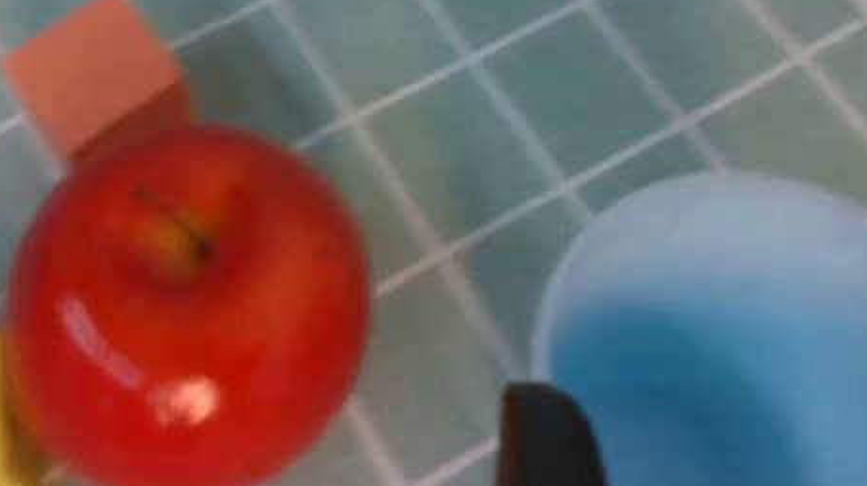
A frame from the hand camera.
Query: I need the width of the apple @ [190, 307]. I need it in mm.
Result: 82 millimetres
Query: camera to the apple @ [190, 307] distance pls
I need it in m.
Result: 0.247 metres
